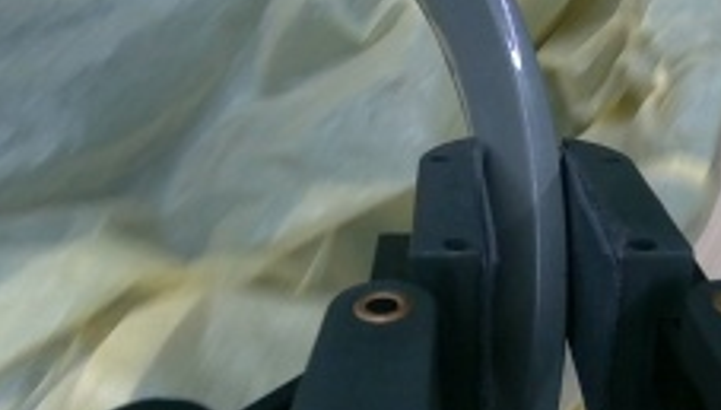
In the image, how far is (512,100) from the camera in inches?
3.90

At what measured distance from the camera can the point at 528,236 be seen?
94 mm

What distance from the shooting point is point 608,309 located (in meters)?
0.078

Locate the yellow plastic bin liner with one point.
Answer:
(160, 138)

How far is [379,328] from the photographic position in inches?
2.71

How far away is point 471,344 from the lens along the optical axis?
0.259 feet

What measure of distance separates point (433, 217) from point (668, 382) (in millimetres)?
33

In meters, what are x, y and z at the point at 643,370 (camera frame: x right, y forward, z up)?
(0.033, 0.077, -0.019)

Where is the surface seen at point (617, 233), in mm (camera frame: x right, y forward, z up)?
(30, 77, -3)

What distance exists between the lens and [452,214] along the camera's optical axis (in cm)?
8.3

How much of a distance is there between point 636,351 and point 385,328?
30 millimetres

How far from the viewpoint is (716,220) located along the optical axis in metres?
0.423

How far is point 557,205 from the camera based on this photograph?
0.309ft
